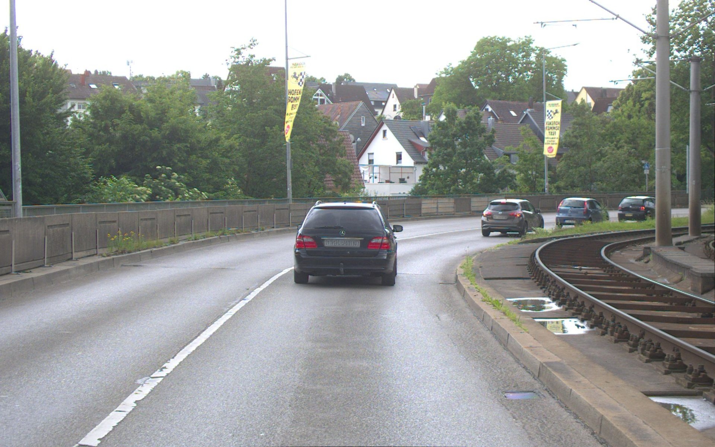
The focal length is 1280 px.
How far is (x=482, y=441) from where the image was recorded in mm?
8224

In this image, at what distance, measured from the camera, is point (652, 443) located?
7.42 metres

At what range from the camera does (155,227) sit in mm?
31463

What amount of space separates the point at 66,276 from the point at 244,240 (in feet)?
63.3

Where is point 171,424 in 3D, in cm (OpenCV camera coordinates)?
(-125, 139, 868)

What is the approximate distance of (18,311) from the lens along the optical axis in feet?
54.3

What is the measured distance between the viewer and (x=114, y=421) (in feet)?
28.6

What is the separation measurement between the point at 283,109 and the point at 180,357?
50.3 metres

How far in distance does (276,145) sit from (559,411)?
55920 mm

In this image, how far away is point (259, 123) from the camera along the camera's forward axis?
62.2m

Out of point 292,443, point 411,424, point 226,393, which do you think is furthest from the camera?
point 226,393

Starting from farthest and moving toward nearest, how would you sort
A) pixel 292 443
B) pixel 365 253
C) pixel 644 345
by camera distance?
pixel 365 253, pixel 644 345, pixel 292 443

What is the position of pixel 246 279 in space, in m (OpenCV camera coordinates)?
(-2.05, 1.12, 23.98)

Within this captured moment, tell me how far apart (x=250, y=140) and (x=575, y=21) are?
92.4 ft

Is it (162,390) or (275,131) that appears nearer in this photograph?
(162,390)

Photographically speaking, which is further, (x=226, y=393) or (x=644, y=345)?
(x=644, y=345)

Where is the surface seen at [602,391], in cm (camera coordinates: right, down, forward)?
(183, 127, 944)

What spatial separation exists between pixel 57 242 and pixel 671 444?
16715 millimetres

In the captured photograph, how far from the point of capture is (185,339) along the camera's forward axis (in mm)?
13881

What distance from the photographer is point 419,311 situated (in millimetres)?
17851

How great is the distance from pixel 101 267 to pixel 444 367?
534 inches

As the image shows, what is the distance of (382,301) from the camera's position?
1958 cm

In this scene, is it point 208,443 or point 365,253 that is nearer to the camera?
point 208,443
